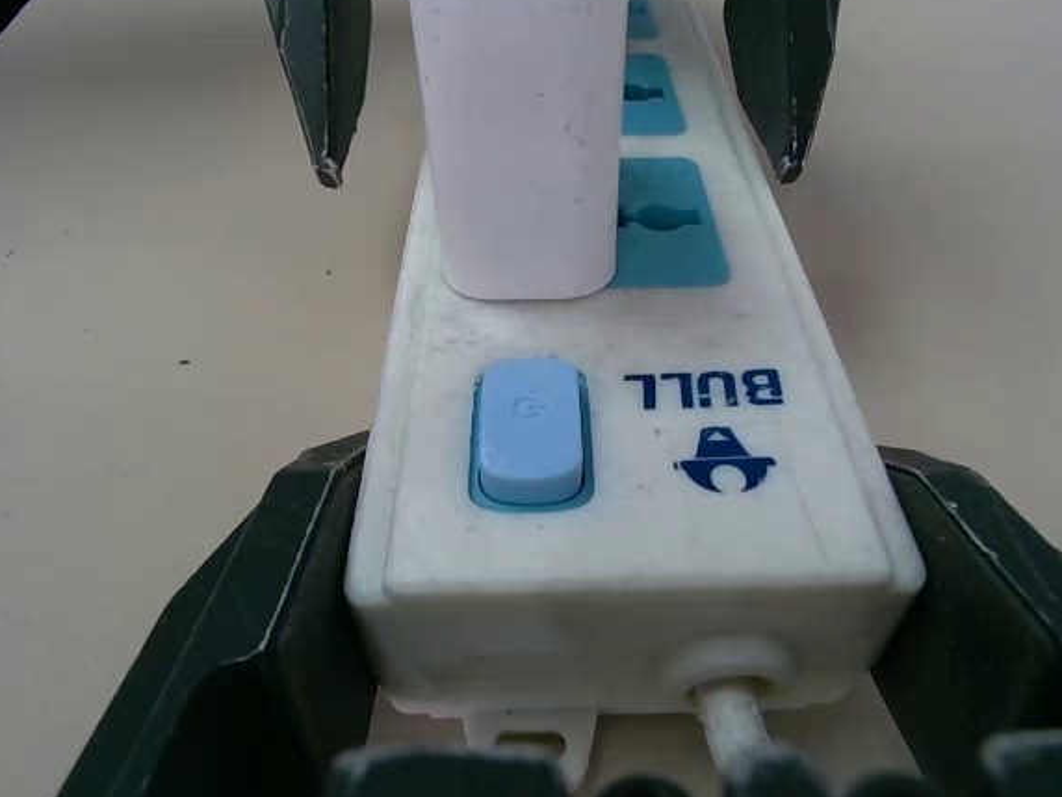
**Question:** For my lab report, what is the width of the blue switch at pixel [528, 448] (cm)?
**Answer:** 1.1 cm.

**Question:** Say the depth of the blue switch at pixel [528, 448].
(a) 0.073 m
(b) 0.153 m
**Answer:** a

